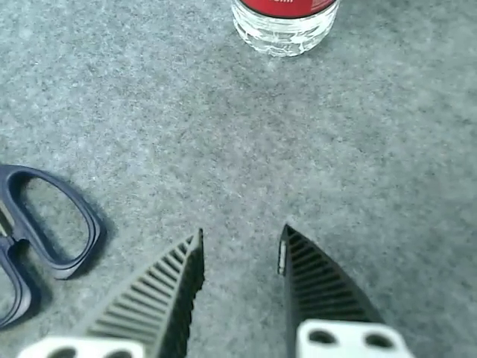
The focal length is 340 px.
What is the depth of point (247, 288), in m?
0.16
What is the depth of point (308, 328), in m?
0.07
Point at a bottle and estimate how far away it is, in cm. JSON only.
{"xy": [283, 22], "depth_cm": 16.6}
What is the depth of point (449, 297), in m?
0.15
